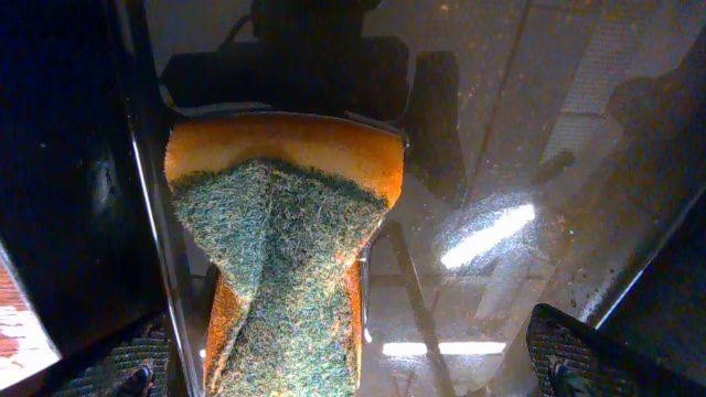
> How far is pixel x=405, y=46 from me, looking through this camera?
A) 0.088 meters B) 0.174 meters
A
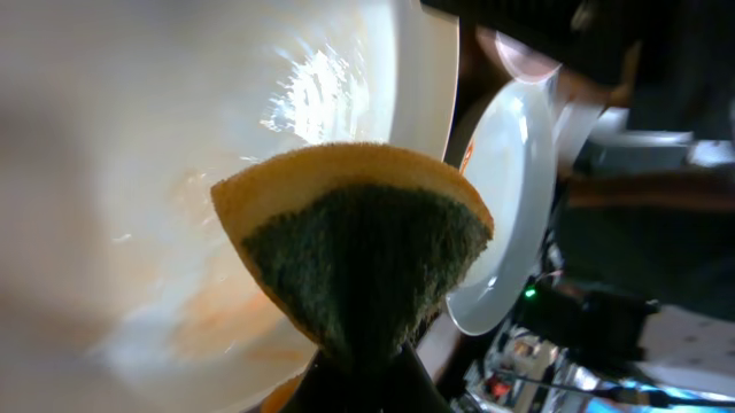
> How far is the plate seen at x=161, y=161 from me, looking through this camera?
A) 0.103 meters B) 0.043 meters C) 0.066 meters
A
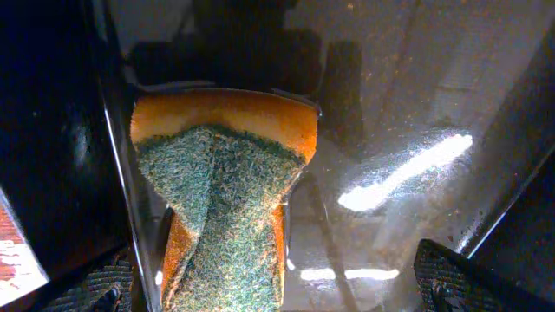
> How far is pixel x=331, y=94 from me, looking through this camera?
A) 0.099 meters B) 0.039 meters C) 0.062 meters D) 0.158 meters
A
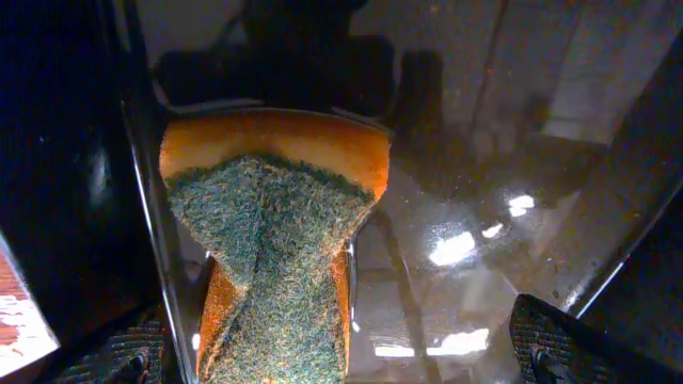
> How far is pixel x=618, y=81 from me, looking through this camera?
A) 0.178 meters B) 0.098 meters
B
